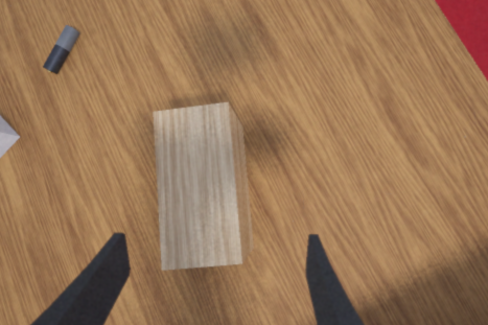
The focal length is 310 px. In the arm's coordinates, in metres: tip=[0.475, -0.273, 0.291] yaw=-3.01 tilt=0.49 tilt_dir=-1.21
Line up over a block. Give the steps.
Block: pixel (202, 187)
Where the gripper would land: (263, 219)
Offset right in the picture ≈ -0.038 m
Offset up in the picture ≈ 0.026 m
Picture right, in the arm's axes = (cos(yaw), sin(yaw)) = (cos(-3.01), sin(-3.01)) = (-0.991, -0.131)
Picture up, in the arm's axes = (-sin(yaw), cos(yaw)) = (0.131, -0.991)
Move = offset right · picture right + offset up · picture up = -0.038 · (-0.991, -0.131) + 0.026 · (0.131, -0.991) = (0.041, -0.021) m
Target = tip + move = (0.475, -0.273) + (0.041, -0.021) = (0.516, -0.294) m
Length of the move = √(0.041² + (-0.021)²) = 0.046 m
Lined up already (within 0.02 m)? 0.046 ≥ 0.02, so no
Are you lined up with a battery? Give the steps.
Battery: pixel (61, 49)
Where the gripper would land: (263, 219)
Offset right in the picture ≈ -0.207 m
Offset up in the picture ≈ 0.169 m
Picture right, in the arm's axes = (cos(yaw), sin(yaw)) = (cos(-3.01), sin(-3.01)) = (-0.991, -0.131)
Picture up, in the arm's axes = (-sin(yaw), cos(yaw)) = (0.131, -0.991)
Move = offset right · picture right + offset up · picture up = -0.207 · (-0.991, -0.131) + 0.169 · (0.131, -0.991) = (0.227, -0.140) m
Target = tip + move = (0.475, -0.273) + (0.227, -0.140) = (0.702, -0.413) m
Length of the move = √(0.227² + (-0.140)²) = 0.267 m
Lined up (within 0.02 m)? 0.267 ≥ 0.02, so no
